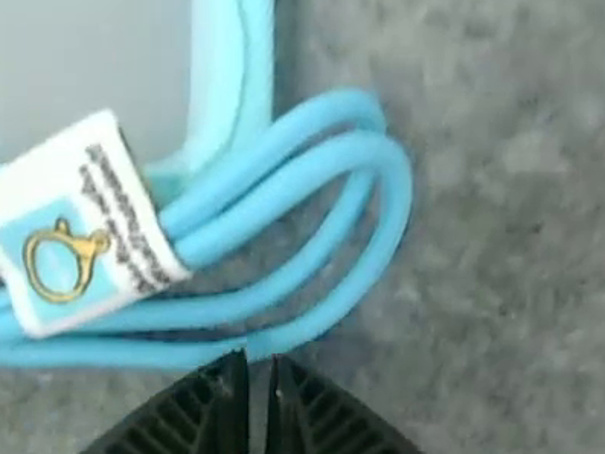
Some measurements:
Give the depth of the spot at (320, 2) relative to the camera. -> 15.5 centimeters
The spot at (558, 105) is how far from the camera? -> 15.8 centimeters
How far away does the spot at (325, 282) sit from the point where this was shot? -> 14.2 centimeters
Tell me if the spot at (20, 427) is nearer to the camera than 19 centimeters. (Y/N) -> Y
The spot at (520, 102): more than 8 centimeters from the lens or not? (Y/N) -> Y
